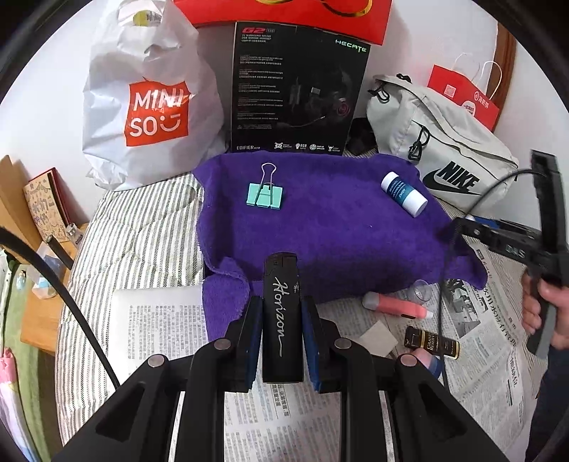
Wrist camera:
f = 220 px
Is the separation between the pink tube near (395, 306) and the camera under 8 centimetres? Write 1 for yes and 0 for no.
Answer: 0
Tell me how far into the scene the black headset box near (295, 92) sits, measured from the camera. (Unit: centimeters) Answer in a sentence.
Answer: I'd say 27.6 centimetres.
how far behind the spot at (200, 237), depth-wise, is the purple towel near (337, 241) in centimeters? Answer in a sentence.
Answer: The purple towel near (337, 241) sits 5.5 centimetres further back.
Say the depth of the black lighter near (280, 320). (Unit: centimeters) Tell me briefly.
Answer: Estimated at 11.1 centimetres.
Which has the larger depth value, the teal binder clip near (265, 195) or the dark gold-labelled bottle near (431, 342)? Answer in a sentence.
Answer: The teal binder clip is more distant.
What's the depth to the white Miniso bag near (153, 106) in centimeters? Tell me briefly.
Answer: Somewhere near 18.6 centimetres.
Need depth of the spot at (305, 196) from the camera. (Unit: centimeters) Tell me briefly.
Answer: Roughly 28.8 centimetres from the viewpoint.
How far into the scene is the spot at (201, 111), counting from the camera in centimeters? Tell me briefly.
Answer: About 23.0 centimetres.
